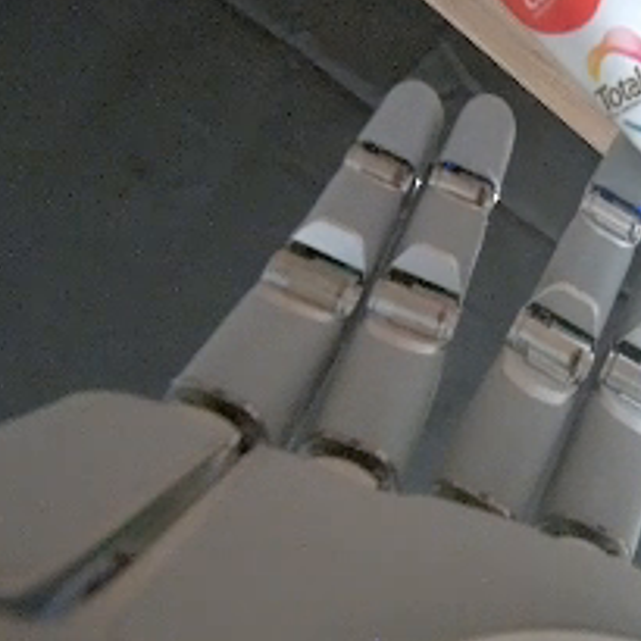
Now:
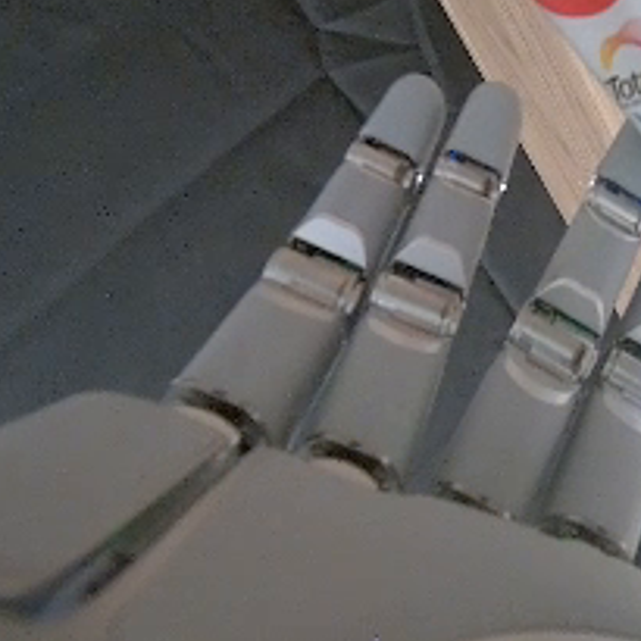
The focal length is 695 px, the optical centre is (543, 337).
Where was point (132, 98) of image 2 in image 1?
[251, 229]
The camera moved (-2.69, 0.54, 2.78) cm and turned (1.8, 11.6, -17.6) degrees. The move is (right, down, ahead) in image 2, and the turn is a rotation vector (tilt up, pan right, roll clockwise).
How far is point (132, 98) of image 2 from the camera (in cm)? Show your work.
In image 1: (251, 229)
Lens distortion: small, but non-square pixels can throw off triangulation
Depth by eye: about 51.9 cm
